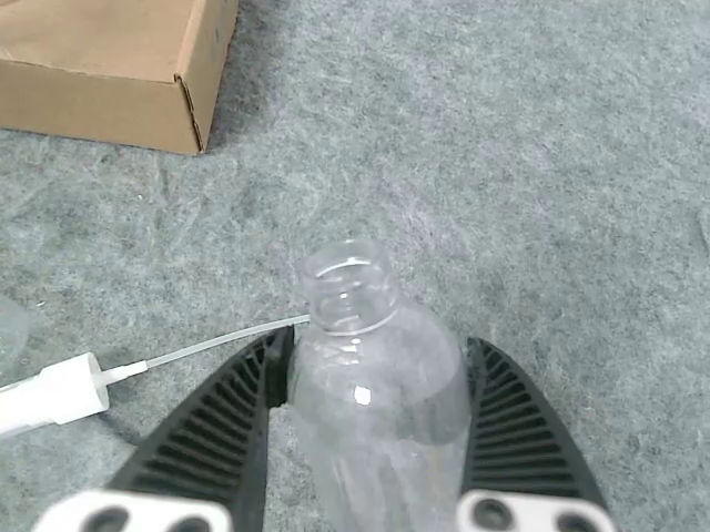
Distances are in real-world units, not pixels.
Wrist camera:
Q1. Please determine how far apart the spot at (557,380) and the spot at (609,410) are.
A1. My estimate is 2.7 cm.

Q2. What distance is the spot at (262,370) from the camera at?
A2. Approximately 11.2 cm.

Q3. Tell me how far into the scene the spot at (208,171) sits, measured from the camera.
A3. About 23.6 cm.

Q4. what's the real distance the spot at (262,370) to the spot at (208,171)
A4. The distance is about 15.1 cm.

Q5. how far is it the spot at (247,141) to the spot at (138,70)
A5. Best guess: 6.6 cm.

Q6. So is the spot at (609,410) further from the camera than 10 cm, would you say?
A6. Yep

